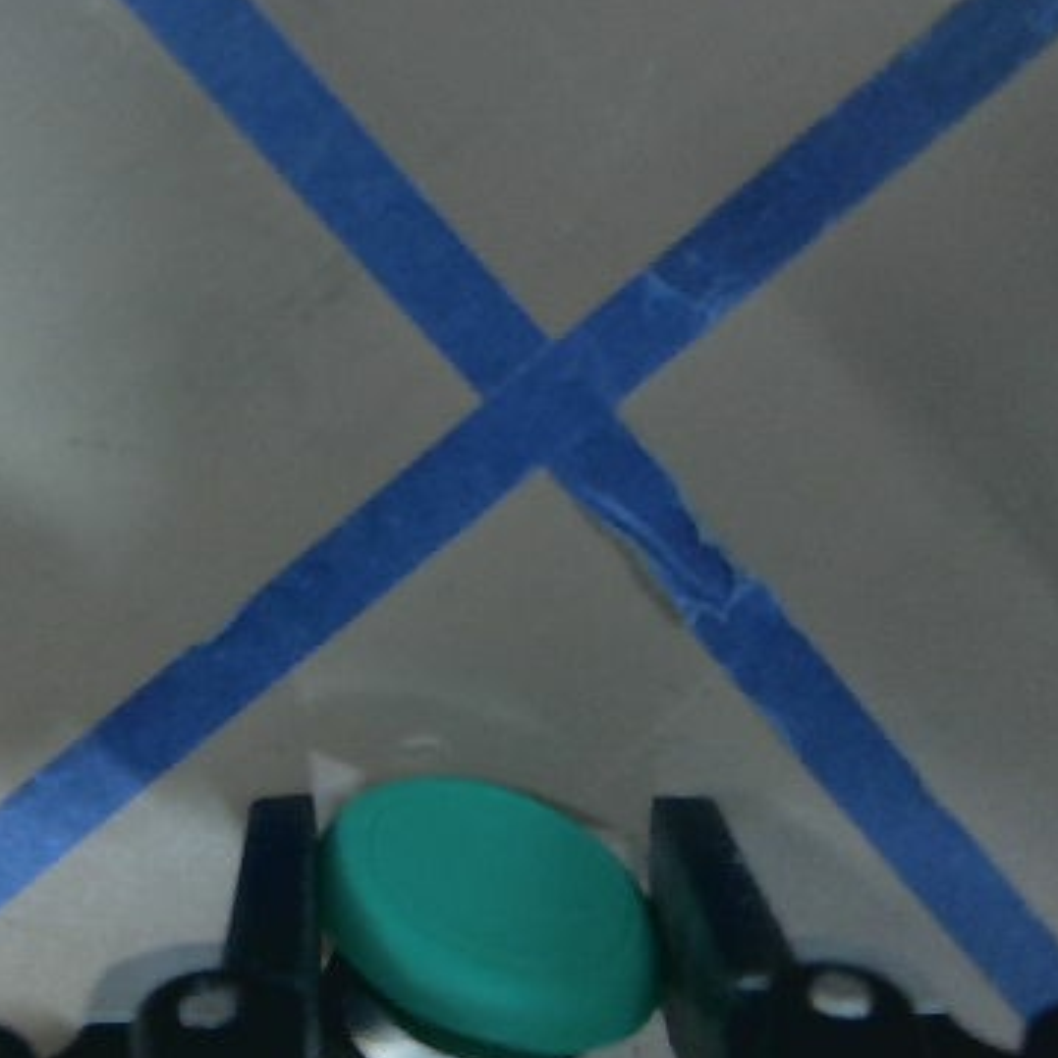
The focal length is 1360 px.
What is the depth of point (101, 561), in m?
0.161
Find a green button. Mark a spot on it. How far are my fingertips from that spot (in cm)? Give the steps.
Where the fingertips would meet: pixel (478, 880), depth ~ 16.0 cm
Green button: pixel (478, 909), depth ~ 14.2 cm
Forward = object depth - fingertip depth = 14.2 - 16.0 = -1.8 cm
Right of the fingertips ~ -0.1 cm
Down from the fingertips ~ -0.4 cm
Distance = sqrt(forward**2 + right**2 + down**2) = sqrt((-1.8)**2 + (-0.1)**2 + (-0.4)**2) = 1.8 cm
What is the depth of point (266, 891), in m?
0.135
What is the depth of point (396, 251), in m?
0.154
